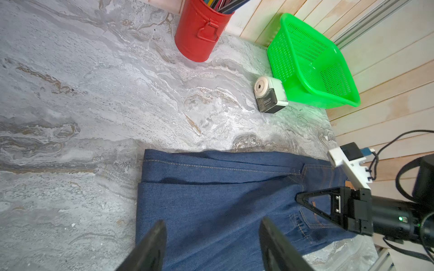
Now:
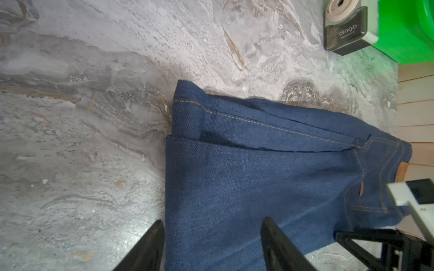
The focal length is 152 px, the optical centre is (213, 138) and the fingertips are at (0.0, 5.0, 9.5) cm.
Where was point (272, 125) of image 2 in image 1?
[220, 167]
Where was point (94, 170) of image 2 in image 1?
[103, 214]
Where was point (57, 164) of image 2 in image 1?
[81, 213]
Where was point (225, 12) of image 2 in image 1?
[185, 105]
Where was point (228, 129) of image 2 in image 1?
[187, 174]
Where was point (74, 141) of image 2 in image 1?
[93, 196]
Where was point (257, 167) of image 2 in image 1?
[208, 197]
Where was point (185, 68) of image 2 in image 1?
[161, 141]
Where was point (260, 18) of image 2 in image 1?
[209, 103]
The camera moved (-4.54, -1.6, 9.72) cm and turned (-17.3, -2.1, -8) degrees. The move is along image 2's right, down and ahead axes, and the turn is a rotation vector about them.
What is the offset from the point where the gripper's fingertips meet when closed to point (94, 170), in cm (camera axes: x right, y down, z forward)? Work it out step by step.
Match in image 1: (103, 214)
Lens distortion: small, but non-square pixels can throw off triangulation
Estimated depth ≈ 13.3 cm
Right of the camera ≈ -10.4 cm
Down from the camera ≈ 2.6 cm
Offset = (right, down, depth) − fingertips = (-10.4, 2.6, 13.3) − (0.0, 5.0, 9.5) = (-10.4, -2.4, 3.8) cm
Between the fingers? no
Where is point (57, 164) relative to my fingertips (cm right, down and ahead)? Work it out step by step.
Match in image 1: (81, 213)
Lens distortion: small
Corrected for the turn = (81, 213) rotated by (17.3, 2.1, 8) degrees = (95, 145)
Shift in x = 95 − 57 = 38 px
Pixels from centre = 95 − 213 = -118 px
Depth = (focal length × move right − pixels from centre × move ahead) / shift = (152 × (-4.54) − (-118) × 9.72) / 38 = (-690.08 − (-1146.96)) / 38 = 456.88 / 38 = 12.0 cm
Right of the camera = (x − centre x) × depth / focal length = (57 − 213) × 12.0 / 152 = -12.3 cm
Down from the camera = (y − centre y) × depth / focal length = (164 − 138) × 12.0 / 152 = 2.1 cm
Offset = (right, down, depth) − fingertips = (-12.3, 2.1, 12.0) − (0.0, 5.0, 9.5) = (-12.3, -2.9, 2.5) cm
Between the fingers? no
